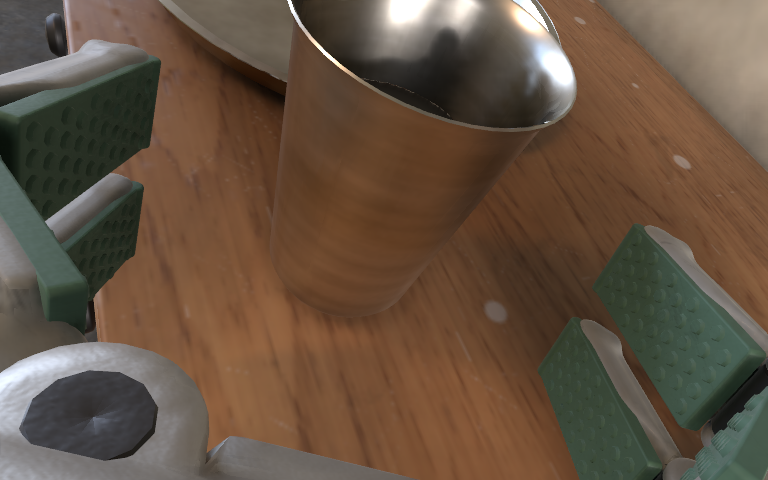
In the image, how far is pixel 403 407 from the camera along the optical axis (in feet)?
0.570

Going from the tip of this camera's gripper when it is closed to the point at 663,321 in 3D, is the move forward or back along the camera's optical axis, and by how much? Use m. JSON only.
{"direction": "back", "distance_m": 0.022}

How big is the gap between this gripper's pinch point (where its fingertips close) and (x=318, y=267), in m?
0.039

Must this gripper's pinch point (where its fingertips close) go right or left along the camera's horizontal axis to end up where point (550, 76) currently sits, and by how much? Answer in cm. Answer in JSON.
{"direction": "right", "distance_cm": 4.6}

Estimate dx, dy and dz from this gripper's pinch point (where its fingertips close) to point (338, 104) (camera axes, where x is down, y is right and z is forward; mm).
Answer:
(-29, -9, -14)

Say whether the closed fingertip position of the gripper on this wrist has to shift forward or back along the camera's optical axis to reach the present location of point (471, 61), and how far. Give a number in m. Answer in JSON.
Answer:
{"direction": "forward", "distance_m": 0.036}

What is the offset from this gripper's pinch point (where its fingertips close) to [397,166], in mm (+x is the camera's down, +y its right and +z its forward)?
(-16, 4, -9)

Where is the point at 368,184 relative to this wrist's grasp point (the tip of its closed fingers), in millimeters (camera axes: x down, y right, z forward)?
(-13, -2, -2)

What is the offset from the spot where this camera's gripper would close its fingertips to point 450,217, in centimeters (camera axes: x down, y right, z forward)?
(-0.5, 1.9, 1.3)

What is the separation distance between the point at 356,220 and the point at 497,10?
7.6cm

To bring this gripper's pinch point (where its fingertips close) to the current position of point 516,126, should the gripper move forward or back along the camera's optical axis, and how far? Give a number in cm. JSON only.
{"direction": "forward", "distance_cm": 2.3}

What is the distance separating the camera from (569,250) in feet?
0.816

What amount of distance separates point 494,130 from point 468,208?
38mm

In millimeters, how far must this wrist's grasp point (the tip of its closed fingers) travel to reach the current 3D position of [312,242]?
33

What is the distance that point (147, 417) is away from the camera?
0.037m

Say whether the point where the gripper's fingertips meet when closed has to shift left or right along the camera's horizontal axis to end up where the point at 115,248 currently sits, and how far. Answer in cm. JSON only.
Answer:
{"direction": "left", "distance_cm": 5.9}

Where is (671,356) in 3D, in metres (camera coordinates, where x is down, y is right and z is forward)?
(0.023, 0.056, 0.102)

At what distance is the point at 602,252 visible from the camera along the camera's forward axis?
25.5 cm

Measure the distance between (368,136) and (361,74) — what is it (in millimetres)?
66

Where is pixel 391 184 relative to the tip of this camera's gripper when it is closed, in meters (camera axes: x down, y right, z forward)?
(-0.013, 0.003, -0.004)
